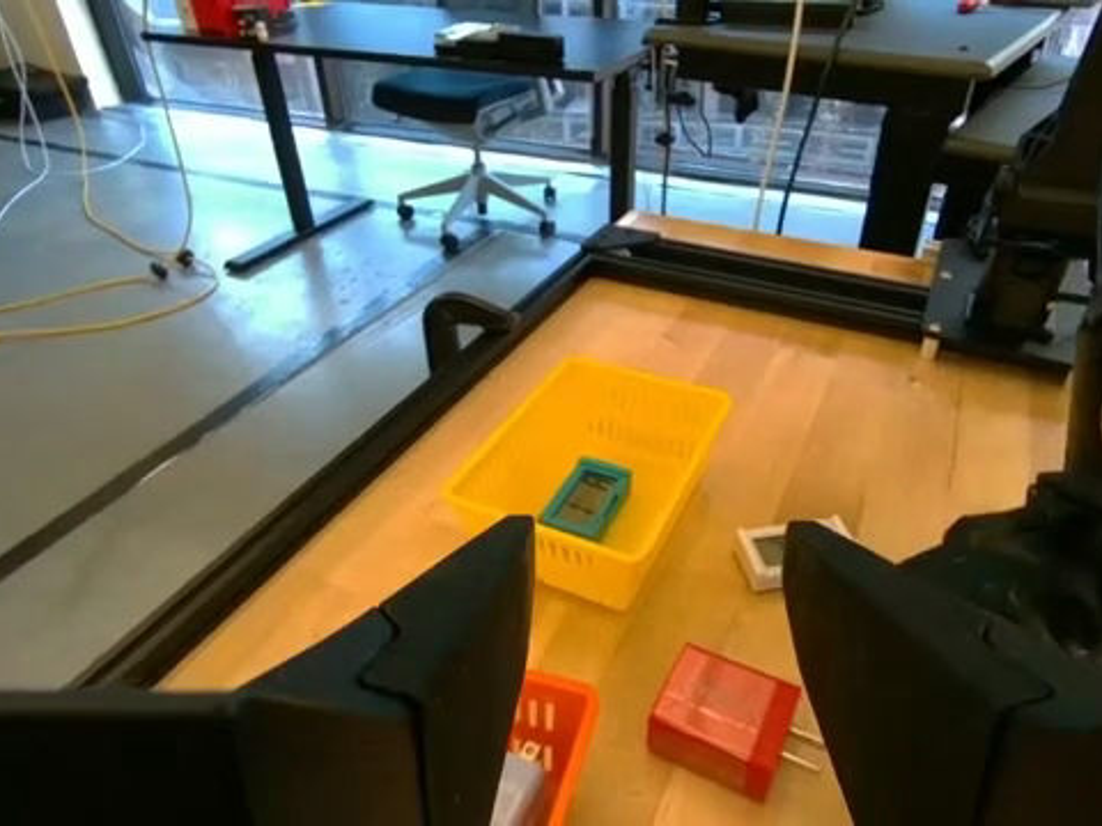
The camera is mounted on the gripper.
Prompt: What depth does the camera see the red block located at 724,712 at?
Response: about 0.317 m

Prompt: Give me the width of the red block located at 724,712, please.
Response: about 0.054 m

